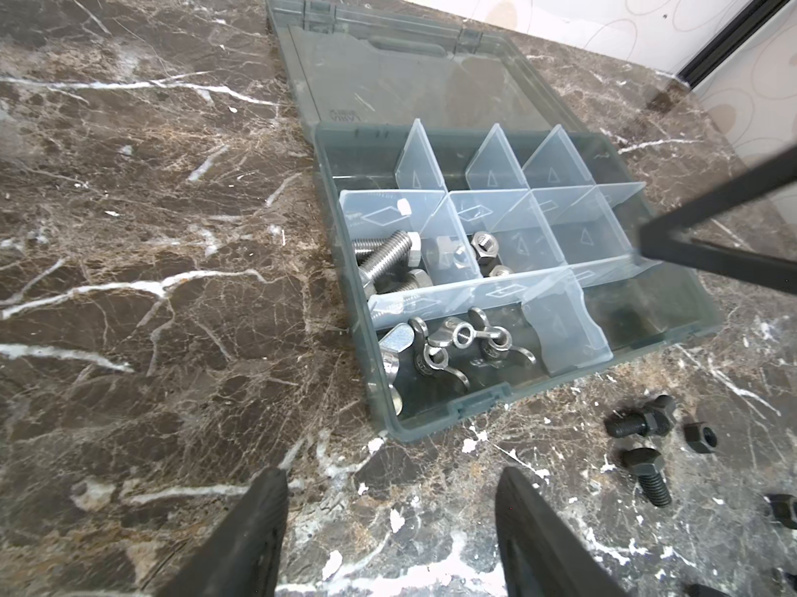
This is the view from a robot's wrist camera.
Tell me where the silver nut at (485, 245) is, measured from the fingertips: x, y, z in centimeters, camera axes x right, y up, z backward.
(8.2, 9.2, -19.3)
From the spot where the gripper fingertips meet, where is the black hex-head screw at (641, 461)? I want three numbers in centimeters, along the camera axes x right, y up, z backward.
(17.8, -5.9, -14.2)
